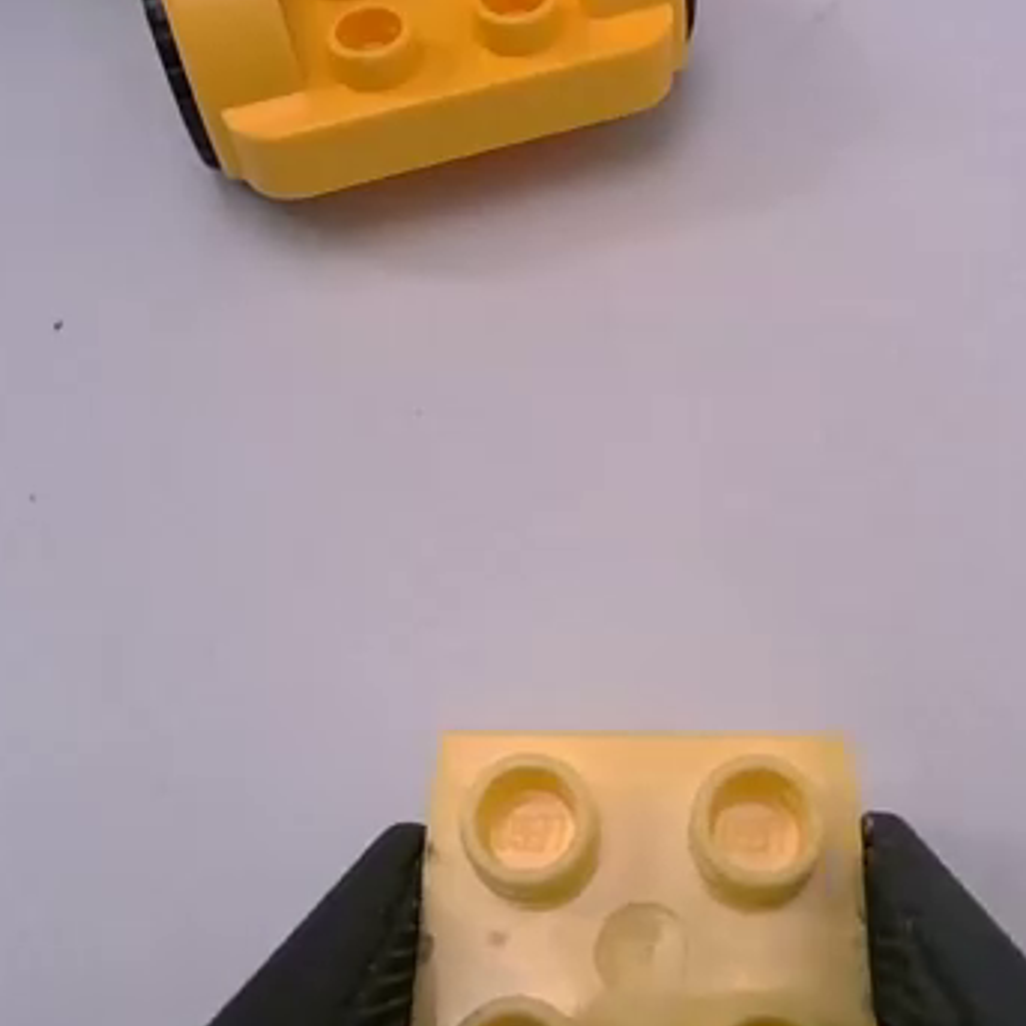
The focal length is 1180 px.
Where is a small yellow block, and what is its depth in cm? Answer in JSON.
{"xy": [644, 937], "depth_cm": 8.1}
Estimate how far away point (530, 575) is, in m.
0.118
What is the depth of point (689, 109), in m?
0.150
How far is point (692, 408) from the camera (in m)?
0.127
